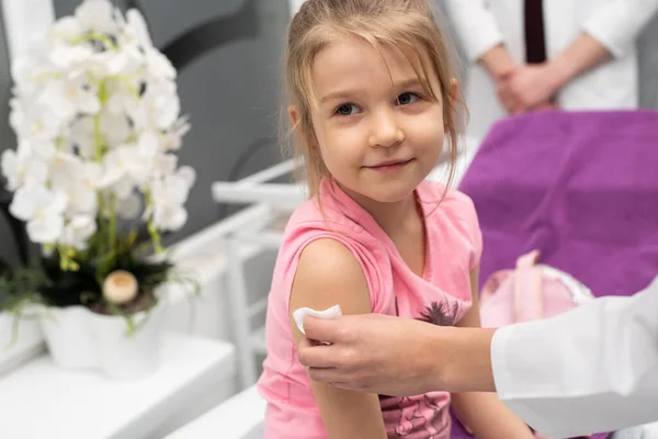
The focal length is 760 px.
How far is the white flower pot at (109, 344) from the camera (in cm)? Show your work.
Edge pixels: (42, 330), (162, 323)
Actual size ≈ 21.6 cm
Apparent size = √((162 − 42)² + (330 − 323)²) = 120 px
Depth = focal length × actual size / apparent size = 760 × 21.6 / 120 = 136.8 cm
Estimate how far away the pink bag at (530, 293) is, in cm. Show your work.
Edge pixels: (481, 325), (578, 280)
Actual size ≈ 18.5 cm
Apparent size = √((578 − 481)² + (325 − 280)²) = 107 px
Depth = focal length × actual size / apparent size = 760 × 18.5 / 107 = 131.4 cm
